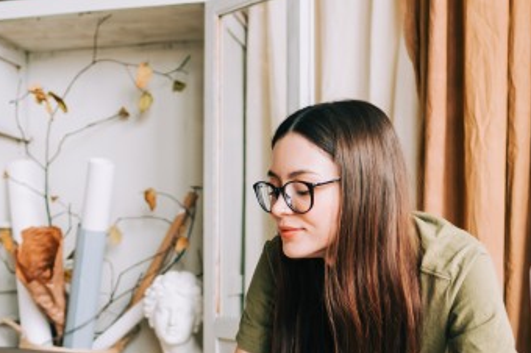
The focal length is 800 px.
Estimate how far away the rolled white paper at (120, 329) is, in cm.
296.3
